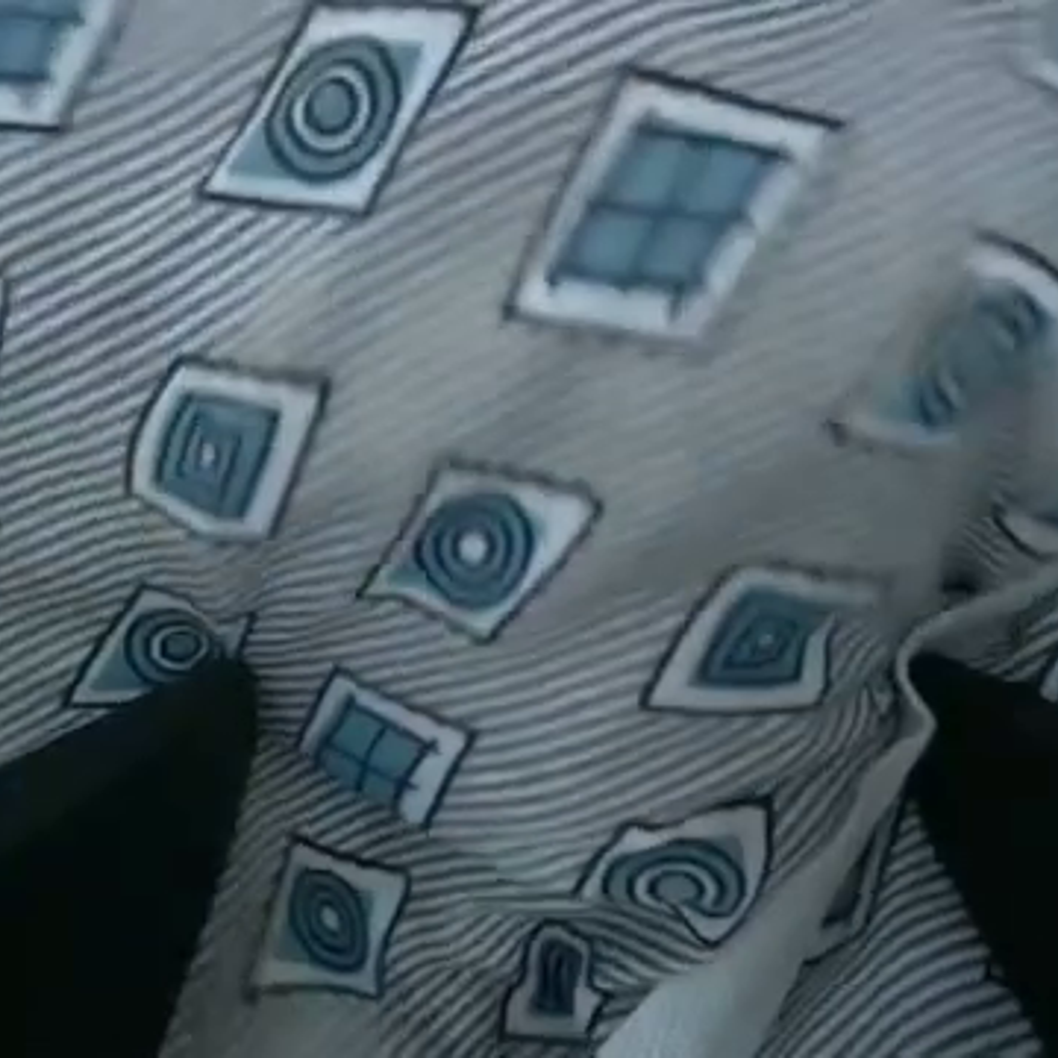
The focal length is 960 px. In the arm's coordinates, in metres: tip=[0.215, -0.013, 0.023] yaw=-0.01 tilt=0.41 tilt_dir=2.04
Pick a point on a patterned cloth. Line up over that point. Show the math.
Patterned cloth: pixel (468, 357)
Spot straight below the gripper: (592, 704)
Error right in the image: about -0.011 m
Error up in the image: about 0.037 m
Image right, in the arm's axes = (cos(yaw), sin(yaw)) = (cos(-0.01), sin(-0.01)) = (1.000, -0.010)
Image up, in the arm's axes = (-sin(yaw), cos(yaw)) = (0.010, 1.000)
Move = error right * image right + error up * image up = -0.011 * (1.000, -0.010) + 0.037 * (0.010, 1.000) = (-0.011, 0.037) m
New position = tip + move = (0.215, -0.013) + (-0.011, 0.037) = (0.204, 0.024) m
Distance to move = sqrt((-0.011)^2 + 0.037^2) = 0.039 m
Lined up before the move (within 0.02 m)? 0.039 >= 0.02, so no
